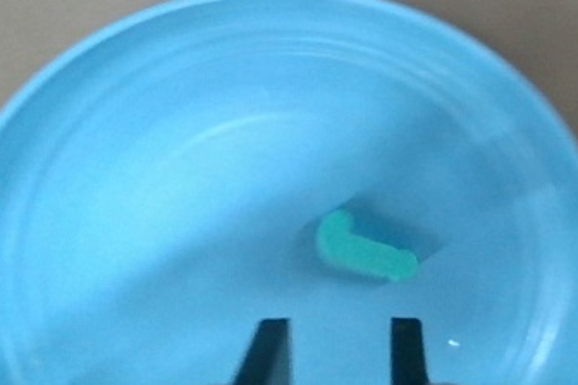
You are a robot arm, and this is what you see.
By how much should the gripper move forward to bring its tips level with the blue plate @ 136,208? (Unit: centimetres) 4.6cm
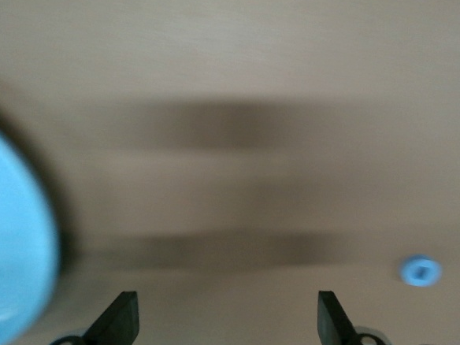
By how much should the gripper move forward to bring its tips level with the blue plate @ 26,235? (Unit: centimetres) 3.1cm
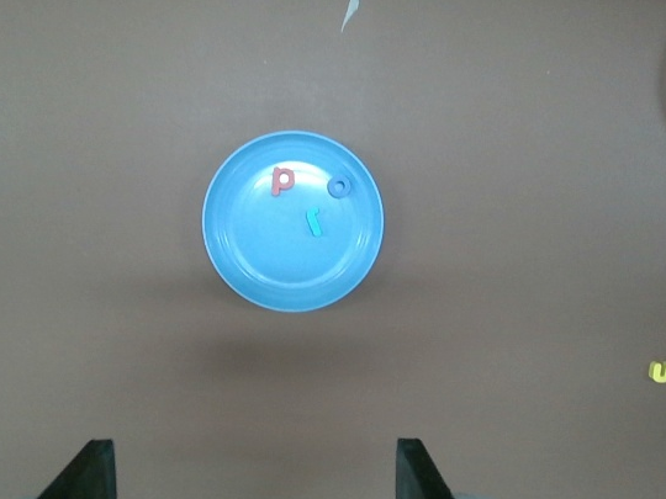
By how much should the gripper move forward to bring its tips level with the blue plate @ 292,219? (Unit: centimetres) 38.7cm
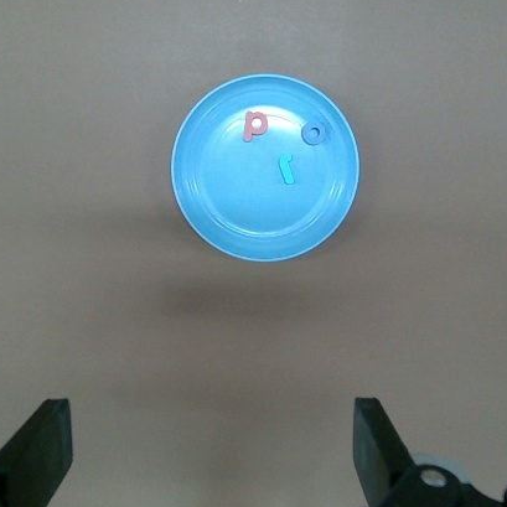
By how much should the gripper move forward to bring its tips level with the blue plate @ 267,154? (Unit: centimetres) 37.2cm
